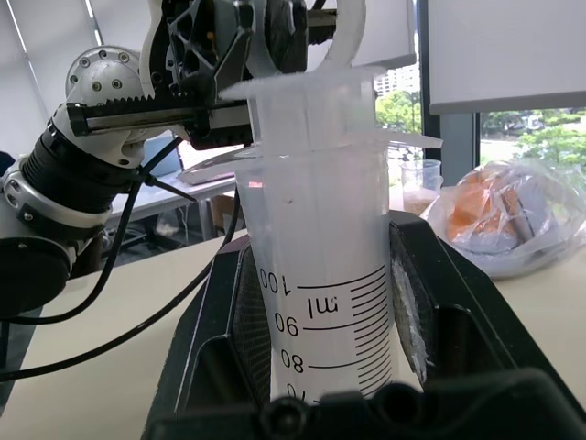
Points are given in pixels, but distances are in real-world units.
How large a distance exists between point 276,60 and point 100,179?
168 mm

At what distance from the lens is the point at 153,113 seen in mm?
125

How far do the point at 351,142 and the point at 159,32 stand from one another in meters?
0.11

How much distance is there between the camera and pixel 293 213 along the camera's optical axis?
7.5 cm

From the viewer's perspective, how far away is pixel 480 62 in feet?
2.57

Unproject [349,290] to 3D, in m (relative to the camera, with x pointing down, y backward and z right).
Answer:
(0.015, -0.079, 0.013)

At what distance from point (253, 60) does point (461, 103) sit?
86.4 centimetres

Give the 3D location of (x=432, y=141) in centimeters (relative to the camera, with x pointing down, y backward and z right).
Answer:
(-2.2, -10.0, 4.0)

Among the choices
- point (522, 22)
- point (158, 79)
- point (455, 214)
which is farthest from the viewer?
point (522, 22)

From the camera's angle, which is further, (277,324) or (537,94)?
(537,94)

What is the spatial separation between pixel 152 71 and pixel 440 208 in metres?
0.41

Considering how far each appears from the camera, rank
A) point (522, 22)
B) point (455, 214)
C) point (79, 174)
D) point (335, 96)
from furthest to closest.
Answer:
point (522, 22)
point (455, 214)
point (79, 174)
point (335, 96)

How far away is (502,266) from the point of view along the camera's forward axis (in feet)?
1.29

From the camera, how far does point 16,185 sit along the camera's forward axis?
22.1cm

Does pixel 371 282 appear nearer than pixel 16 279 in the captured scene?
Yes

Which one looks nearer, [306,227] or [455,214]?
[306,227]

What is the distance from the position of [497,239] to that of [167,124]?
37.0cm

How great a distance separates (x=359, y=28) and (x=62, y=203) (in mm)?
222

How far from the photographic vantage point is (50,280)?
0.24 meters

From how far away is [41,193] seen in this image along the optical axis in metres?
0.22

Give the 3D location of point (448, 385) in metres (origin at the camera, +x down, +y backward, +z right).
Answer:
(0.029, -0.061, 0.027)

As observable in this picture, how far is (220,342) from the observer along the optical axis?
6.2cm

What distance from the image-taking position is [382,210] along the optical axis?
81 millimetres
